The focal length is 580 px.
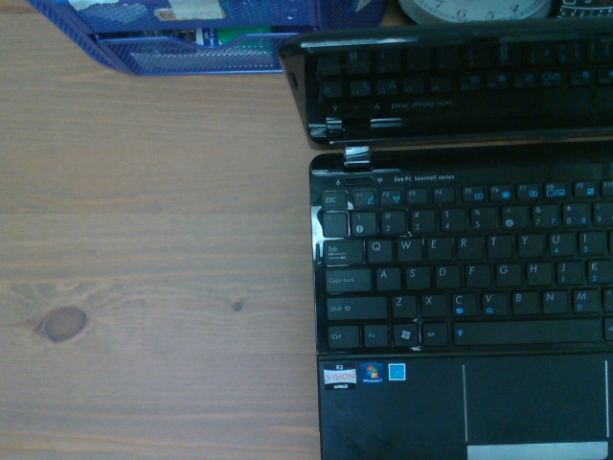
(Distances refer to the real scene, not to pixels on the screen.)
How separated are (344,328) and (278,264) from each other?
6.7 centimetres

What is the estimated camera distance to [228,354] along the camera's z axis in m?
0.368

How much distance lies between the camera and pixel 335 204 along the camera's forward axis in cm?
33.4

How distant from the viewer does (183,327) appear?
1.214ft

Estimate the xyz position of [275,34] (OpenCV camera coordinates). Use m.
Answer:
(-0.018, -0.108, 0.332)

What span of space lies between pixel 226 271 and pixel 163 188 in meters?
0.068

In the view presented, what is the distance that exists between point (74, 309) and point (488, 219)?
0.856 feet

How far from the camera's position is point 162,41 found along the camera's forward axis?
1.090ft

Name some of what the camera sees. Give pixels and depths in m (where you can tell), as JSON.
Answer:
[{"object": "keyboard", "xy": [460, 288], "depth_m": 0.327}, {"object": "lid", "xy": [449, 81]}]

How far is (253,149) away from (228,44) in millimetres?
68

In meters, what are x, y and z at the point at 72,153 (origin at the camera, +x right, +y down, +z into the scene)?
(-0.152, -0.046, 0.378)

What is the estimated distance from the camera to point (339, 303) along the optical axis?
12.93 inches

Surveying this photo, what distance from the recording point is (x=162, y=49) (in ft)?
1.136

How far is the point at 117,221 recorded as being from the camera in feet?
1.231

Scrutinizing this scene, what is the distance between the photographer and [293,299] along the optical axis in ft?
1.209
